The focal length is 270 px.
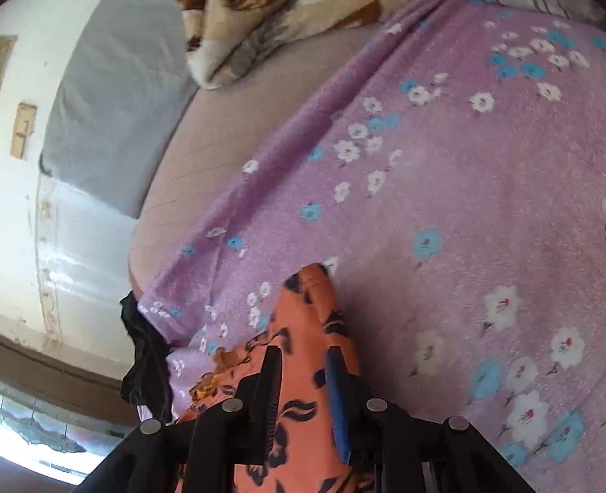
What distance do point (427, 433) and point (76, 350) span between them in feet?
4.507

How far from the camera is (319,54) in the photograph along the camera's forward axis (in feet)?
0.892

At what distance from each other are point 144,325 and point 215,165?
0.403m

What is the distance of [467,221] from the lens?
0.149 metres

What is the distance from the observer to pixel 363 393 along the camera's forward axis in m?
0.082

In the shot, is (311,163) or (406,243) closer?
(406,243)

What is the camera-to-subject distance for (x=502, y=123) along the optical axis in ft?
0.461

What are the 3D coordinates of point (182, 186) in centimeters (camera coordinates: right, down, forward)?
(-18.7, -9.8, 39.2)

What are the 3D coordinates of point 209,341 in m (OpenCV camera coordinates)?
(-0.146, 0.146, 0.387)

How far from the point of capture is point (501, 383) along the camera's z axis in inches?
3.74

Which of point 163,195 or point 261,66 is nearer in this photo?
point 261,66

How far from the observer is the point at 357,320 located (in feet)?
0.636

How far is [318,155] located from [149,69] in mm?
378

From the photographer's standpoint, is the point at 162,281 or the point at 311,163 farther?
the point at 162,281

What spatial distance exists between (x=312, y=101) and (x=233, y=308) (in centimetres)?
28.6

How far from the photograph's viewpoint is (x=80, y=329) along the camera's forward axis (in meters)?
0.815

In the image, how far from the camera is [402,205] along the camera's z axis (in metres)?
0.202

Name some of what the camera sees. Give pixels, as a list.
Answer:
- brown blanket [249, 18]
